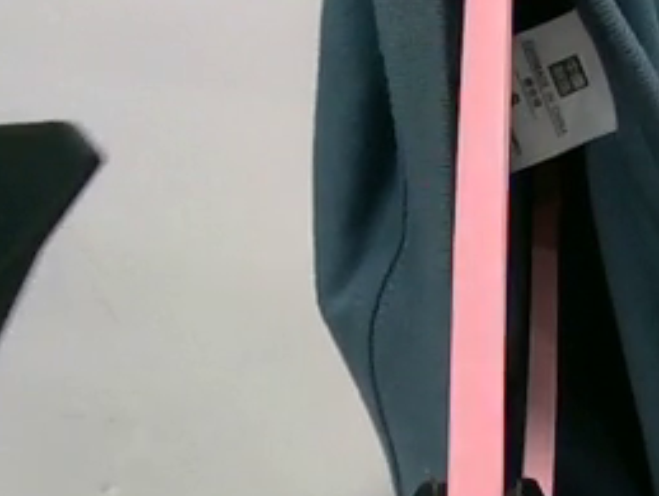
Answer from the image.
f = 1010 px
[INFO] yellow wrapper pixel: no yellow wrapper visible
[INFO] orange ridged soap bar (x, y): can't see any orange ridged soap bar
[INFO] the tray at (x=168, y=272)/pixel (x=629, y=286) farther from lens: not visible
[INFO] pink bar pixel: (x=489, y=143)
